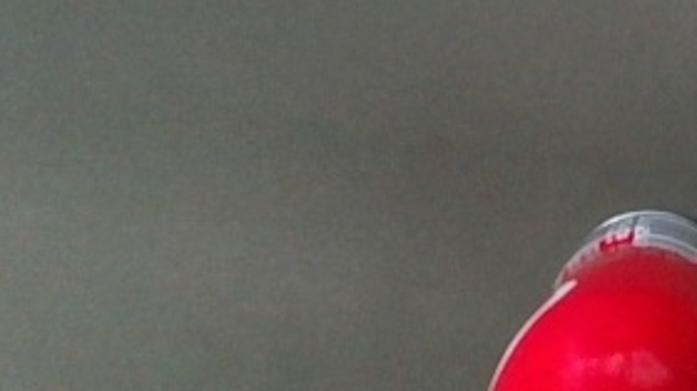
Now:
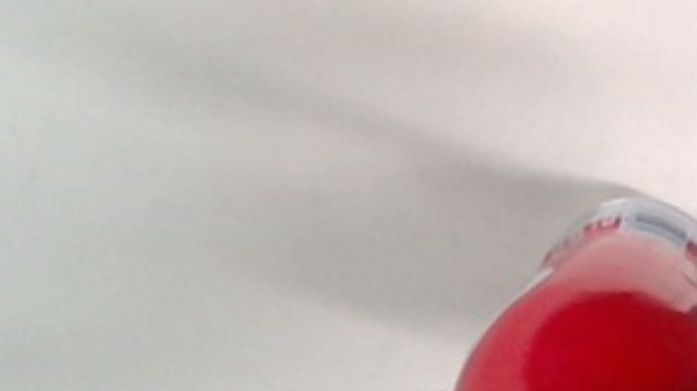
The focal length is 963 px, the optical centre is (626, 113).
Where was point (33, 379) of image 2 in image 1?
out of view
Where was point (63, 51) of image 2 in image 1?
out of view
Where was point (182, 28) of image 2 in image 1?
out of view
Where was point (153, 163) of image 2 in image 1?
out of view
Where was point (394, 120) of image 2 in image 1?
out of view
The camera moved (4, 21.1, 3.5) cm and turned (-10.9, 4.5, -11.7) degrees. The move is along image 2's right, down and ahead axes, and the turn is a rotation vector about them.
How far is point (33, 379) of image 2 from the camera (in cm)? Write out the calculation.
Match in image 1: out of view, so can't triangulate
Estimated depth ≈ 31.6 cm
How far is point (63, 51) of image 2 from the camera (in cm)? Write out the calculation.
Match in image 1: out of view, so can't triangulate
Estimated depth ≈ 29.3 cm
